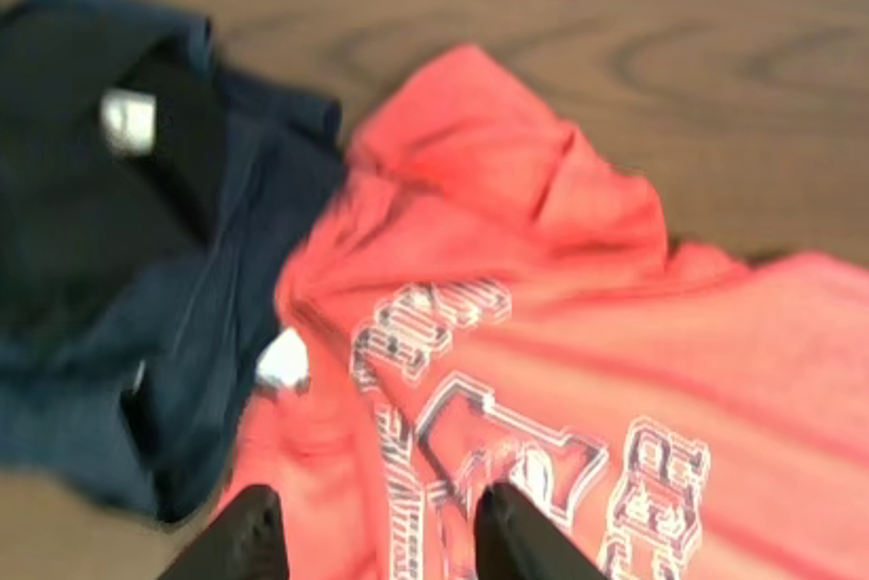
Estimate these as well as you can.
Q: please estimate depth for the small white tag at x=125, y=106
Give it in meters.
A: 0.346 m.
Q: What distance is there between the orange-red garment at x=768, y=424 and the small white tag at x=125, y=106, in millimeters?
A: 422 mm.
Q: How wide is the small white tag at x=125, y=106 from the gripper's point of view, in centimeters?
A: 2.5 cm.
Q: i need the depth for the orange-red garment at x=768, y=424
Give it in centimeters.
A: 43.0 cm.
